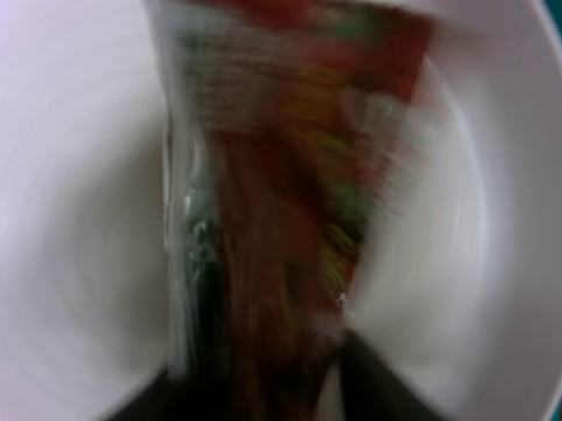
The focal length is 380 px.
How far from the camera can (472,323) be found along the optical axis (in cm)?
9.7

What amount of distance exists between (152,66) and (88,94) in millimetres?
17

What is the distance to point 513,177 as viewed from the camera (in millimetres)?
94

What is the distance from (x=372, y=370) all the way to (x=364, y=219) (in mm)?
39

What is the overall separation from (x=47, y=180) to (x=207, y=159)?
4.3 centimetres

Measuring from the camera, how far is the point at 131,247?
0.101m

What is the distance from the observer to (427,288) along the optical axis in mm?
98

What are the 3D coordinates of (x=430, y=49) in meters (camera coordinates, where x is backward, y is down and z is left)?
(-0.092, -0.039, -0.036)

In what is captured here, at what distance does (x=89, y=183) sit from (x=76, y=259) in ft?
0.067

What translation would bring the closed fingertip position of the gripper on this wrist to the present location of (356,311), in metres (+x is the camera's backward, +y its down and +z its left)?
(-0.006, -0.008, -0.021)

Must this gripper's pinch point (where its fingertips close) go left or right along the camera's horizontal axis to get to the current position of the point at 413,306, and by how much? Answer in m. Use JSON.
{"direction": "right", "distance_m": 0.036}

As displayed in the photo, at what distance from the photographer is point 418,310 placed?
0.098 meters

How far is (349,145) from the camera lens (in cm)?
9.4

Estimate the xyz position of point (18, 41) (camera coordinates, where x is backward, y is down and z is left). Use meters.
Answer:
(-0.087, -0.040, 0.062)

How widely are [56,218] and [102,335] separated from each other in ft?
0.107

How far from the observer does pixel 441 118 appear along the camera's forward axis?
95mm

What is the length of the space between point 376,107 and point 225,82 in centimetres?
3.7

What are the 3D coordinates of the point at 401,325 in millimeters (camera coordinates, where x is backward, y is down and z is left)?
(-99, 30, -31)

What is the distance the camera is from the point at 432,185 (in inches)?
3.88

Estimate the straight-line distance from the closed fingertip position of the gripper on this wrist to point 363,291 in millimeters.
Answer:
27

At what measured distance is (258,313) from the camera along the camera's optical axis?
0.271 ft
